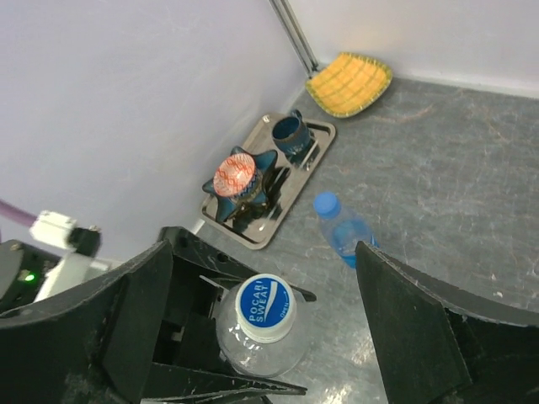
Input: Subtracting the camera distance of the white-and-blue cap located at (x=264, y=307) from that of the blue cap located at (x=326, y=204), is the result negative or positive?
Output: Positive
Input: From the camera's view, does putting your hand on the right side of the white-and-blue cap located at (x=264, y=307) and pushing move the white-and-blue cap located at (x=264, y=307) toward the blue bottle located at (x=345, y=234)?
Output: No
Input: If the blue bottle located at (x=345, y=234) slides left in the image, does the sideways gap between it and the white-and-blue cap located at (x=264, y=307) get smaller?
Output: Yes
